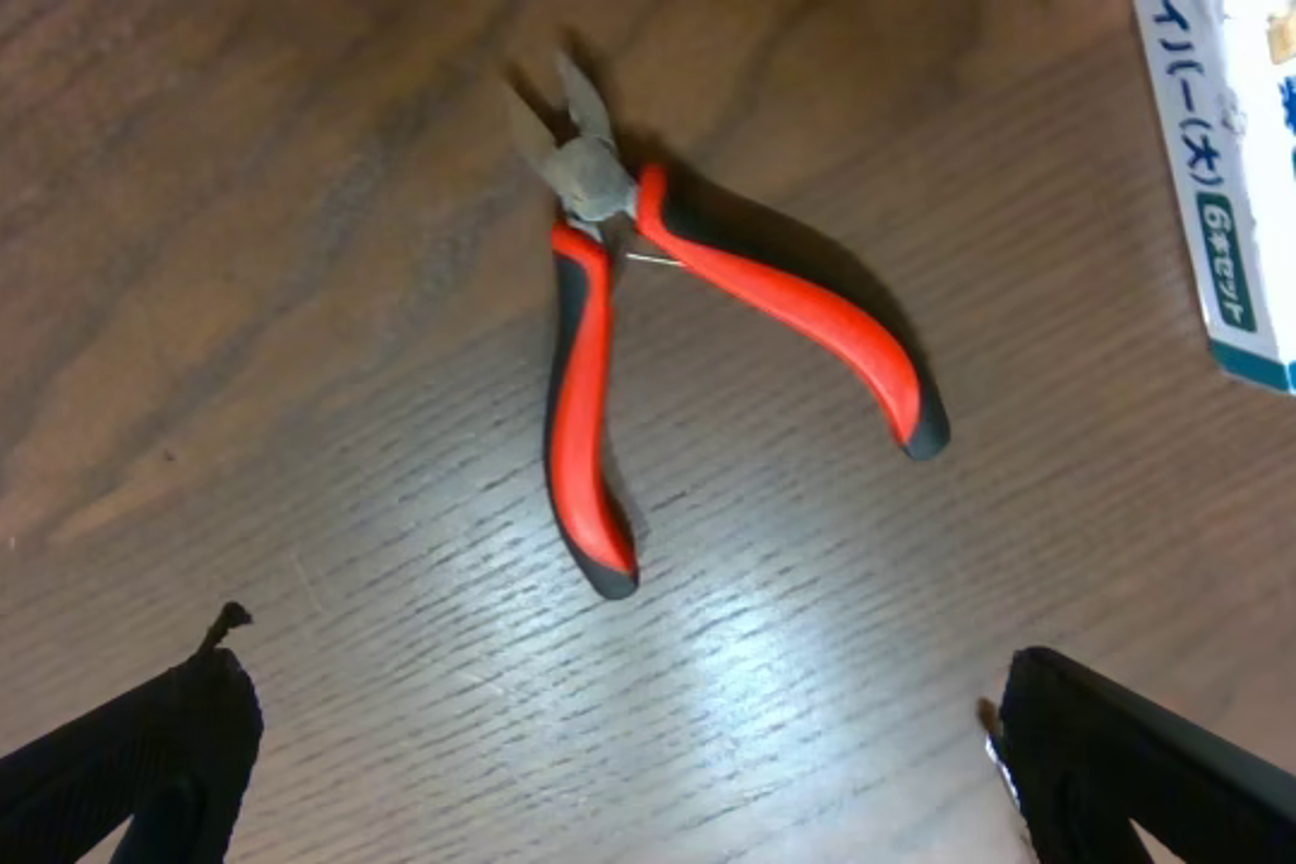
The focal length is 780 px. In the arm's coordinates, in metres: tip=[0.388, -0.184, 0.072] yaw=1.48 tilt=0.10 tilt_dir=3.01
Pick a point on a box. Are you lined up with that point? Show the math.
Box: pixel (1270, 68)
Spot straight below the gripper: (622, 466)
Gap right in the picture ≈ 0.104 m
Gap up in the picture ≈ 0.079 m
Picture right, in the arm's axes = (cos(yaw), sin(yaw)) = (cos(1.48), sin(1.48)) = (0.091, 0.996)
Picture up, in the arm's axes = (-sin(yaw), cos(yaw)) = (-0.996, 0.091)
Move = gap right × picture right + gap up × picture up = 0.104 × (0.091, 0.996) + 0.079 × (-0.996, 0.091) = (-0.069, 0.111) m
New position = tip + move = (0.388, -0.184) + (-0.069, 0.111) = (0.319, -0.073) m
Length of the move = √((-0.069)² + 0.111²) = 0.131 m
Lined up (within 0.02 m)? 0.131 ≥ 0.02, so no
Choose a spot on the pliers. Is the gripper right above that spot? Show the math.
Pliers: pixel (584, 171)
Spot straight below the gripper: (622, 466)
Gap right in the picture ≈ -0.007 m
Gap up in the picture ≈ 0.063 m
Picture right, in the arm's axes = (cos(yaw), sin(yaw)) = (cos(1.48), sin(1.48)) = (0.091, 0.996)
Picture up, in the arm's axes = (-sin(yaw), cos(yaw)) = (-0.996, 0.091)
Move = gap right × picture right + gap up × picture up = -0.007 × (0.091, 0.996) + 0.063 × (-0.996, 0.091) = (-0.063, -0.001) m
New position = tip + move = (0.388, -0.184) + (-0.063, -0.001) = (0.325, -0.185) m
Length of the move = √((-0.063)² + (-0.001)²) = 0.063 m
Lined up (within 0.02 m)? 0.063 ≥ 0.02, so no
